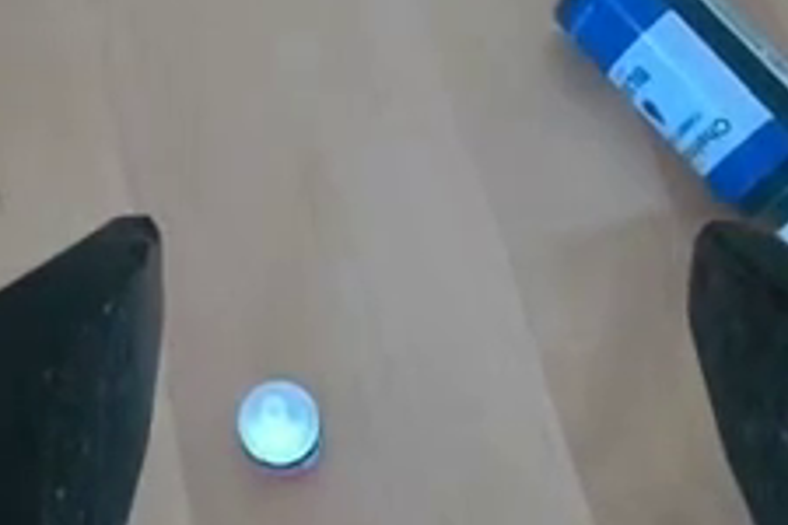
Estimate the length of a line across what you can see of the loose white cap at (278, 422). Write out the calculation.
Real size ≈ 2.0 cm
Opposite edges: (278, 379), (278, 470)
Apparent size = 470 - 379 = 91 px
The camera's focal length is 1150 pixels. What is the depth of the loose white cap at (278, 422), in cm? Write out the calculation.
Depth = focal length · real size / apparent size = 1150 · 2.0 / 91 = 25.3 cm
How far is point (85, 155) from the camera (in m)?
0.312
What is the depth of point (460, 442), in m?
0.280
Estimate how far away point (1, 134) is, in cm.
31.5
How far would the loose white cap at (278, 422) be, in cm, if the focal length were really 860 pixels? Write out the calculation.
Depth = focal length · real size / apparent size = 860 · 2.0 / 91 = 18.9 cm
